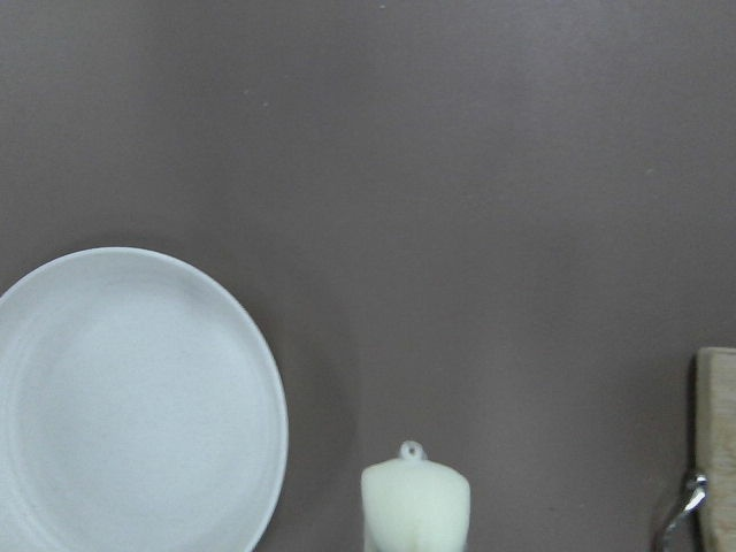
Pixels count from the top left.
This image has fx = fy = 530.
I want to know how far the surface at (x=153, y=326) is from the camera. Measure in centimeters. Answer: Looks like 31.4 centimeters.
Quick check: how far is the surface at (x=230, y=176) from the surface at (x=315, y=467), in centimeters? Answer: Somewhere around 17.7 centimeters.
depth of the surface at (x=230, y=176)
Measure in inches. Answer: The depth is 12.5 inches.
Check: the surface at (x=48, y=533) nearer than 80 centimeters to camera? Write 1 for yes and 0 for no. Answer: 1
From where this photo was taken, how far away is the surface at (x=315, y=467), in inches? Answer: About 11.8 inches.
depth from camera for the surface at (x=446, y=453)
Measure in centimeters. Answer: Roughly 29.1 centimeters from the viewpoint.
